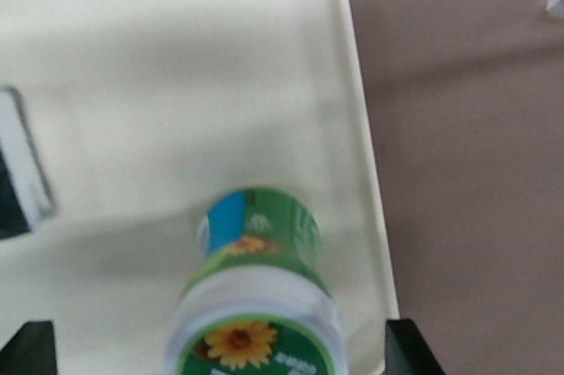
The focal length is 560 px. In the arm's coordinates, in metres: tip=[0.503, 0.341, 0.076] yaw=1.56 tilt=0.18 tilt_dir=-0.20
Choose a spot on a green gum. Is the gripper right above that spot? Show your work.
Green gum: at (256, 321)
Going straight down, the gripper lands at: (226, 323)
Gap right in the picture ~ 0.008 m
Gap up in the picture ~ 0.000 m
Picture right, in the arm's axes = (cos(yaw), sin(yaw)) = (cos(1.56), sin(1.56)) = (0.011, 1.000)
Picture up, in the arm's axes = (-sin(yaw), cos(yaw)) = (-1.000, 0.011)
Move = gap right * picture right + gap up * picture up = 0.008 * (0.011, 1.000) + 0.000 * (-1.000, 0.011) = (0.000, 0.008) m
Target = tip + move = (0.503, 0.341) + (0.000, 0.008) = (0.503, 0.349) m
Length of the move = sqrt(0.000**2 + 0.008**2) = 0.008 m
Lined up (within 0.02 m)? 0.008 < 0.02, so yes
